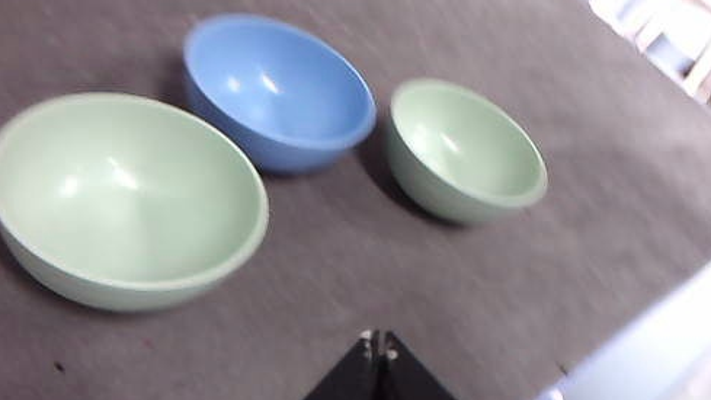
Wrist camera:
[request] How far apart sideways are the gripper tips and the blue bowl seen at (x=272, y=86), and in what direction? Reply in plain English.
[reply] I need to move sideways to line up with the blue bowl, and the move is 8.4 cm left.
[request] how far till the fingertips are even with the blue bowl
Reply in plain English.
[reply] Along the tool axis, the blue bowl sits beyond the tool tip by 41.4 cm.
